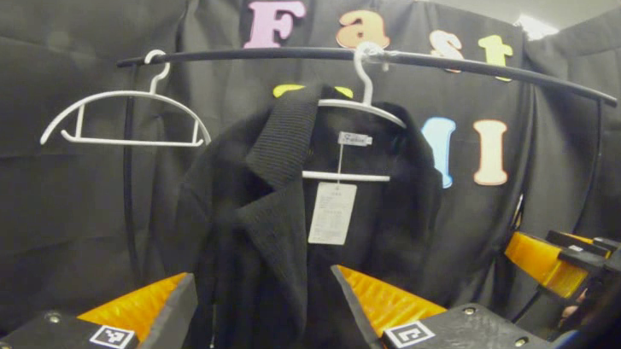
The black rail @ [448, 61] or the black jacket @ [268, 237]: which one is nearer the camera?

the black jacket

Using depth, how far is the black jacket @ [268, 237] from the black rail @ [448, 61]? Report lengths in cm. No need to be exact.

33cm

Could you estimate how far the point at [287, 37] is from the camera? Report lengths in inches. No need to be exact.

42in

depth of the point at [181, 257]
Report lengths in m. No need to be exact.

0.25m

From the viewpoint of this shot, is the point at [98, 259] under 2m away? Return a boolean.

true

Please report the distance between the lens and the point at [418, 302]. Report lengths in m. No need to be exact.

0.11m

